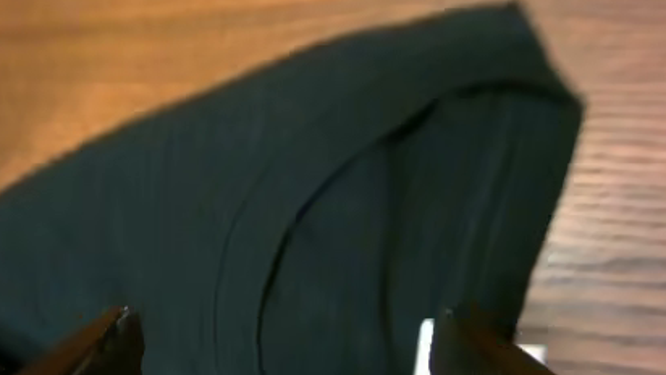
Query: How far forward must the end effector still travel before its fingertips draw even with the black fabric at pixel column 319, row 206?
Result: 86 mm
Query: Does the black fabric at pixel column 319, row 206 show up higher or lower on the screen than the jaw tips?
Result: higher
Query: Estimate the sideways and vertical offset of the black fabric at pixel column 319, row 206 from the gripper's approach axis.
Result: right: 11 mm, down: 25 mm
